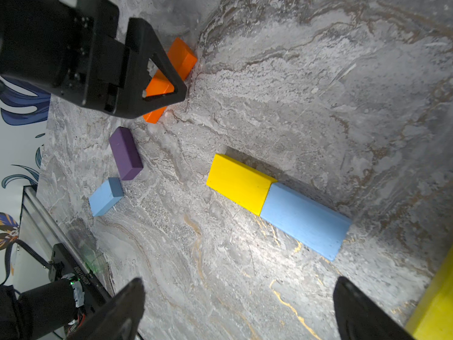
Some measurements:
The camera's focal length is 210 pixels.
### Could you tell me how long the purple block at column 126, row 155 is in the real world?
Around 2.6 in

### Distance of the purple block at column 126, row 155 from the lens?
Around 10.3 in

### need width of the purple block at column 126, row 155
Around 1.2 in

